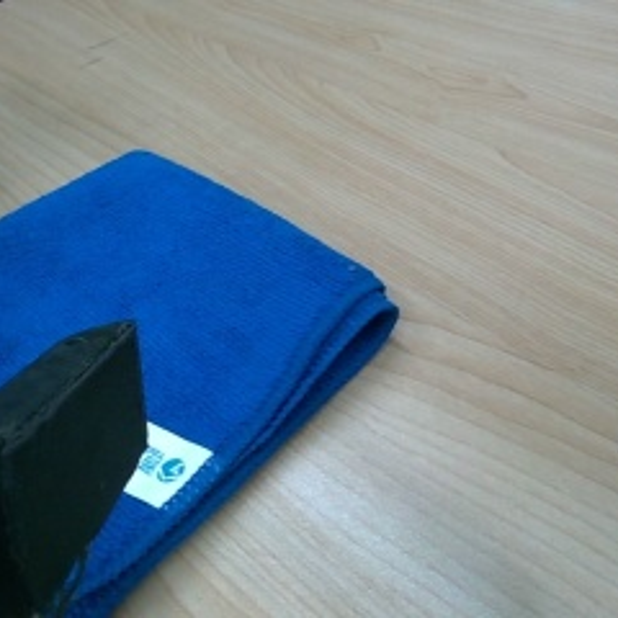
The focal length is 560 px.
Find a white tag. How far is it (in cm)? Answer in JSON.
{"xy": [171, 457], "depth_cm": 15.8}
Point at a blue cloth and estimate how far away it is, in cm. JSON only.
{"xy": [142, 245], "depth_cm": 21.3}
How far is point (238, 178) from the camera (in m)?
0.27
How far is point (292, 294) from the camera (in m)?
0.18
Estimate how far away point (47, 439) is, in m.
0.07
